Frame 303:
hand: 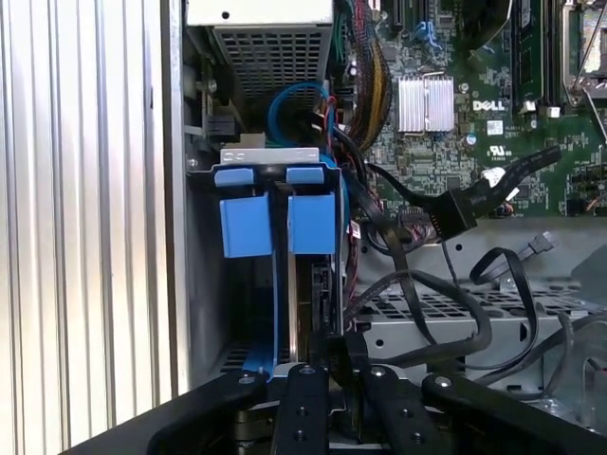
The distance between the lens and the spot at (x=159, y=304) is 32.5 centimeters.
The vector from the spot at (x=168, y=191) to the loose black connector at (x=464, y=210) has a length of 11.4 centimeters.
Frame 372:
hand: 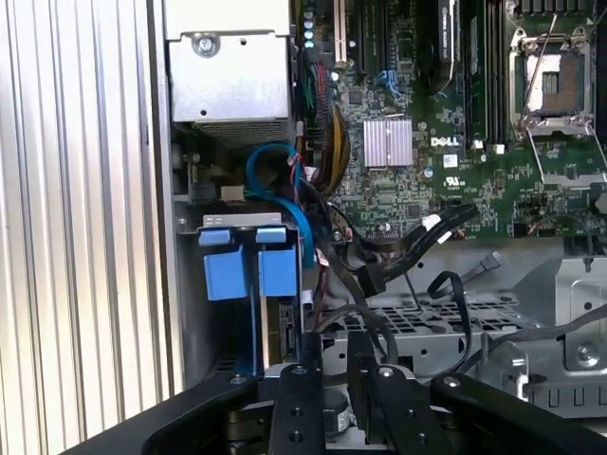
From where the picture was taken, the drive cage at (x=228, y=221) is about 21.1 centimeters away.
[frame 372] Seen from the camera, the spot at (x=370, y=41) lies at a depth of 33.6 centimeters.
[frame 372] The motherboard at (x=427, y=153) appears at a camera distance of 34.4 centimeters.
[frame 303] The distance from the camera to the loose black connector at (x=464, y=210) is 11.9 centimeters.
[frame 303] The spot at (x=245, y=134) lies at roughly 21.8 centimeters from the camera.
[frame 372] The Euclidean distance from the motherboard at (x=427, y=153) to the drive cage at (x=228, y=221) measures 21.5 centimeters.
